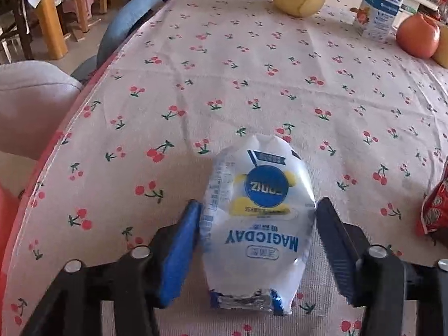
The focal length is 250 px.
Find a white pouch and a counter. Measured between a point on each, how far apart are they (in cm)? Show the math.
White pouch: pixel (259, 225), depth ~ 10.5 cm
Counter: pixel (343, 89), depth ~ 22.1 cm
Difference in the image plane ~ 11.9 cm
Depth difference = 22.1 - 10.5 = 11.6 cm
Straight-line distance = sqrt(difference in the image plane**2 + depth difference**2) = sqrt(11.9**2 + 11.6**2) = 16.6 cm
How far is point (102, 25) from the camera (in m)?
1.130
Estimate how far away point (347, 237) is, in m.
0.084
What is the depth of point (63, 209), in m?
0.108
